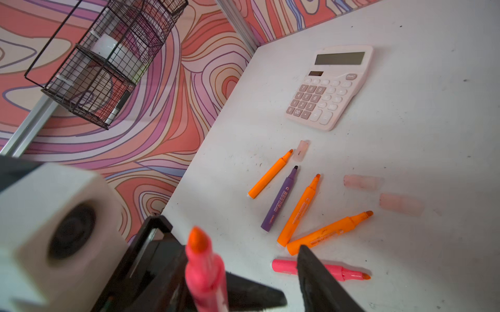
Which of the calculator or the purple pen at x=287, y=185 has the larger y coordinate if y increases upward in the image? the calculator
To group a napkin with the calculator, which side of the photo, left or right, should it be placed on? right
